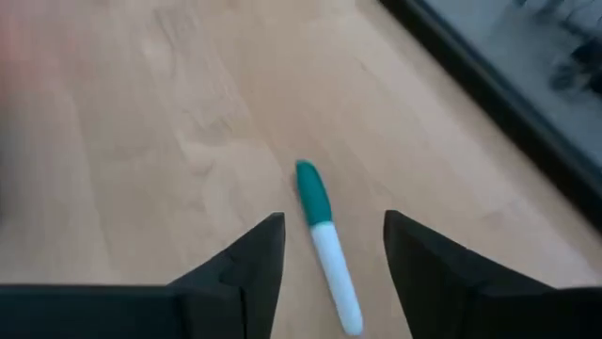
Q1. Please say distance from gripper finger tip until the white-and-blue marker at (310,186). Answer in inches.
A1. About 2.4 inches.

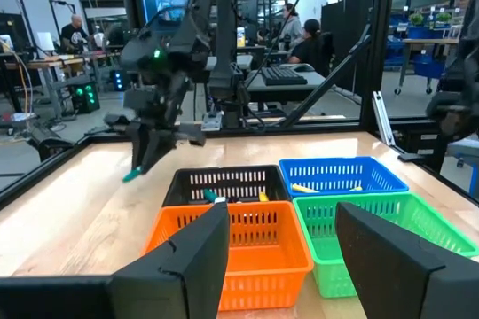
Q2. Please say distance from gripper finger tip until the green marker at (136,172). Answer in inches.
A2. About 16.9 inches.

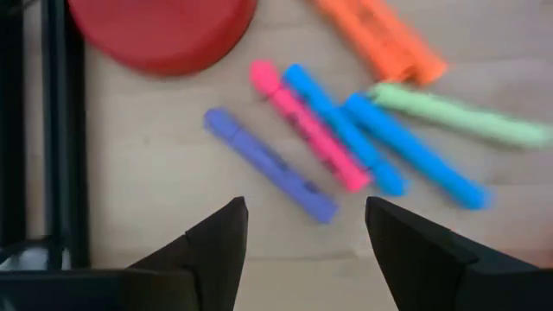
Q3. Please say distance from gripper finger tip until the pale green marker at (499,128). Answer in inches.
A3. About 7.2 inches.

